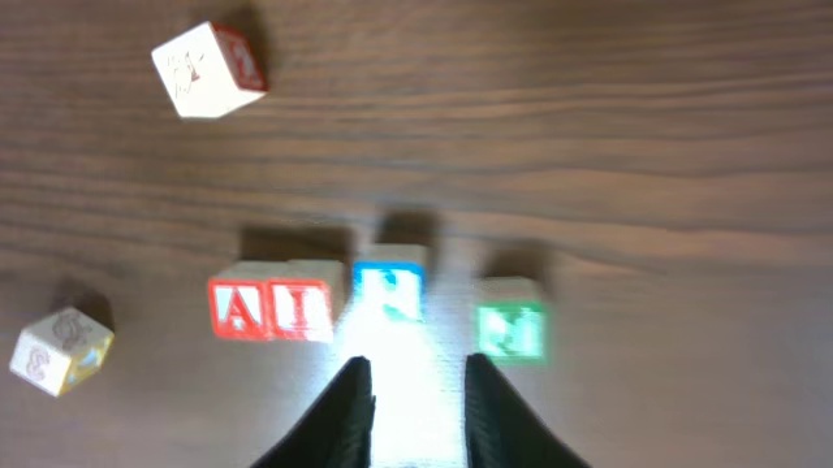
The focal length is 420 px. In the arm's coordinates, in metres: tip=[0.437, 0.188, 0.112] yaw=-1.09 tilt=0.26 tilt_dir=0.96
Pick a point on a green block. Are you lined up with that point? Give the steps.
Green block: pixel (510, 320)
Going straight down, the gripper lands at: (443, 254)
Offset right in the image ≈ 0.032 m
Offset up in the image ≈ -0.022 m
Image right, in the arm's axes = (cos(yaw), sin(yaw)) = (cos(-1.09), sin(-1.09)) = (0.462, -0.887)
Image up, in the arm's axes = (-sin(yaw), cos(yaw)) = (0.887, 0.462)
Move = offset right · image right + offset up · image up = 0.032 · (0.462, -0.887) + (-0.022) · (0.887, 0.462) = (-0.005, -0.039) m
New position = tip + move = (0.437, 0.188) + (-0.005, -0.039) = (0.432, 0.149) m
Distance to move = √((-0.005)² + (-0.039)²) = 0.039 m
Lined up (within 0.02 m)? 0.039 ≥ 0.02, so no
